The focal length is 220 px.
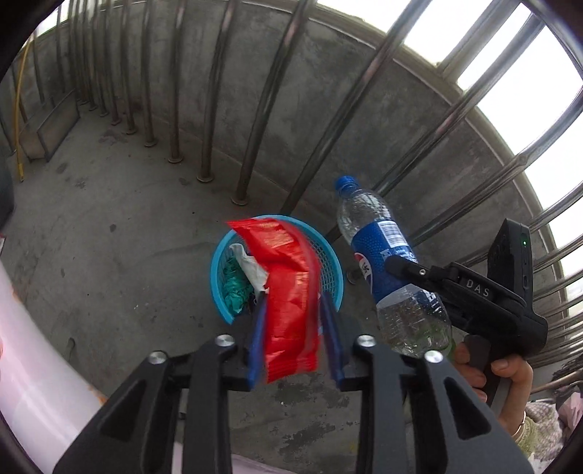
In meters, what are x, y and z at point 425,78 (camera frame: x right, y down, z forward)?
(0.281, -0.351, 0.309)

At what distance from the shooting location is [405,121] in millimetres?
412

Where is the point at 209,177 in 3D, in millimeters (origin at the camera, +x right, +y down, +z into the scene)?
(-283, -235, 716)

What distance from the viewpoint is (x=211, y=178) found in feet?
2.360

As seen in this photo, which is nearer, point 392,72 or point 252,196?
point 392,72

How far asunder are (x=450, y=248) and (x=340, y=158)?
46.8 cm

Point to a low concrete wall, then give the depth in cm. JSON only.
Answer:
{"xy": [310, 91], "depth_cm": 45.2}

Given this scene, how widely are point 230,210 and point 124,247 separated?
0.361 meters

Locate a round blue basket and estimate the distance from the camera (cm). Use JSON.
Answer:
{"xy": [329, 278], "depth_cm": 45.6}

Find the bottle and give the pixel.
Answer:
(382, 255)

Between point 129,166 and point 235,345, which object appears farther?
point 129,166

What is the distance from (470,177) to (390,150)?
22.7cm

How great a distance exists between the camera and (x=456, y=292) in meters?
0.143

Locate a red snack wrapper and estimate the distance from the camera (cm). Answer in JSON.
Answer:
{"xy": [288, 291], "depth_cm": 11.7}

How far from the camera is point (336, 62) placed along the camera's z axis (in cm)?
36.1

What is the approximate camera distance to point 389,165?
0.526m

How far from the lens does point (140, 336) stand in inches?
17.65

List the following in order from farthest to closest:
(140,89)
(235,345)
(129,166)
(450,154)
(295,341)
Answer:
1. (129,166)
2. (140,89)
3. (450,154)
4. (295,341)
5. (235,345)

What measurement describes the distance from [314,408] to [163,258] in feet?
2.015

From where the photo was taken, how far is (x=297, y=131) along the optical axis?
573 millimetres

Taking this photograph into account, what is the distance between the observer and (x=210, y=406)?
48 mm
